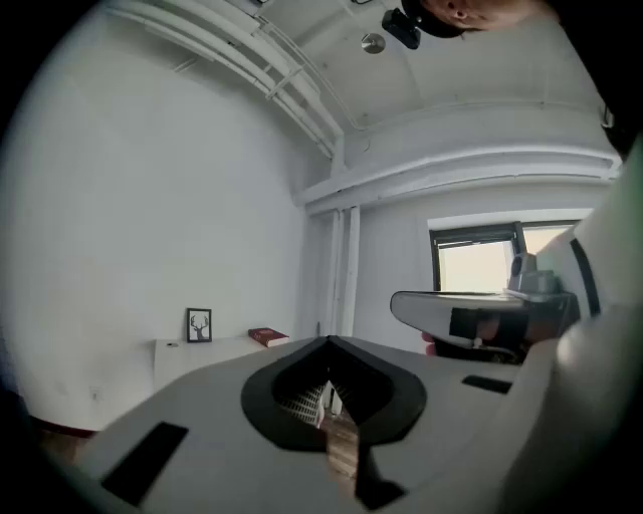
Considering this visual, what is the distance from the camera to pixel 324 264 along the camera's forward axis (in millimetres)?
1693

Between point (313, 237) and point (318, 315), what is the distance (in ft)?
2.867

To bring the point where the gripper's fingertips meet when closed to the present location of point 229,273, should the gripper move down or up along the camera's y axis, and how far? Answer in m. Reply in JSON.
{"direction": "down", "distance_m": 0.049}

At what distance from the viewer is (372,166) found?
3.207ft

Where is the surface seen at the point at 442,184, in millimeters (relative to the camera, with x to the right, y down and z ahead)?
(909, -571, 913)

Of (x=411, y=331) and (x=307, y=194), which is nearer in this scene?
(x=411, y=331)

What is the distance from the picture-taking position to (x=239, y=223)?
1.014 meters

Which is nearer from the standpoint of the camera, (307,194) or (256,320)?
(256,320)

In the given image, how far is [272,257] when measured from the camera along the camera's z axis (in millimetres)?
1233

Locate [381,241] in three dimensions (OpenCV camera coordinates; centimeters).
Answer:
(53.4, -16.0, 134.4)

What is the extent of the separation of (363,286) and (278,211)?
3.377 feet

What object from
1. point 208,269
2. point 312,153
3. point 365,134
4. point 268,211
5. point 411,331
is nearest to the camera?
point 208,269

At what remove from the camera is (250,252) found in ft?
3.535

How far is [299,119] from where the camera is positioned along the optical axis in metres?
1.179

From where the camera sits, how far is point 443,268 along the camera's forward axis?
1.218 m

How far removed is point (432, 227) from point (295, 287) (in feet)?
4.662

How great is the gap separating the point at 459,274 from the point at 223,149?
2269 millimetres

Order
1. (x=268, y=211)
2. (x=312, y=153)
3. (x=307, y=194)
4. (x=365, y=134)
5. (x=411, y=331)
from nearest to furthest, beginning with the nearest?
(x=411, y=331) < (x=268, y=211) < (x=307, y=194) < (x=365, y=134) < (x=312, y=153)

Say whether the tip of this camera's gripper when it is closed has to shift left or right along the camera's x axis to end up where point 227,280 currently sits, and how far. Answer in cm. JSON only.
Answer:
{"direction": "left", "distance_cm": 65.6}

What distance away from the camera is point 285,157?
1.405 meters

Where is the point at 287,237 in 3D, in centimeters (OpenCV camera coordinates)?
(-33.3, -19.9, 138.4)

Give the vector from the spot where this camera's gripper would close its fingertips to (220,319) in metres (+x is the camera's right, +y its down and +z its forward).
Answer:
(-0.686, 0.350, 0.736)

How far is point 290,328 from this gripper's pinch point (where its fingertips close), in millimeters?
1377

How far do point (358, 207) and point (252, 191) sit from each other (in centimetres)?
94.5

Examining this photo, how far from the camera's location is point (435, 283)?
46.66 inches

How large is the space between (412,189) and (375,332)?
3.989 ft
